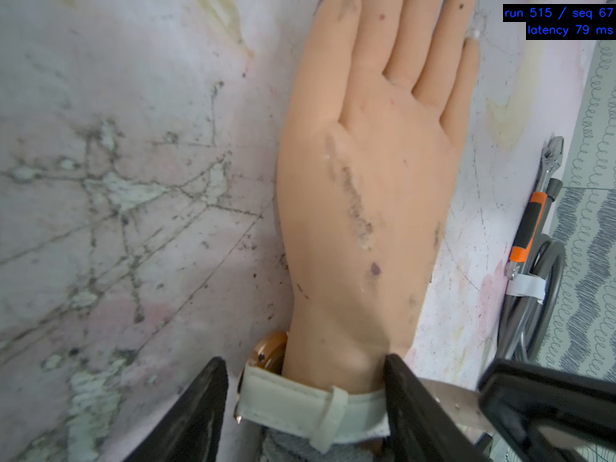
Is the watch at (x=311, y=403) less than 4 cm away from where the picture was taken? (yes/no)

No.

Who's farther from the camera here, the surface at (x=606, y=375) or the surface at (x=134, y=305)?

surface at (x=606, y=375)

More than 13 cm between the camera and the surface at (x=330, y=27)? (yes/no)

No.

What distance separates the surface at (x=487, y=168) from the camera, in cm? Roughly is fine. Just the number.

23

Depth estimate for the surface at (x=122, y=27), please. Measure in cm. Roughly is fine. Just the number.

7

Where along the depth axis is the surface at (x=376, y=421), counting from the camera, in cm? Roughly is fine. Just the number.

9

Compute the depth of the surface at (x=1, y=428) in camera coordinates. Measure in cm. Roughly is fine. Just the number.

7

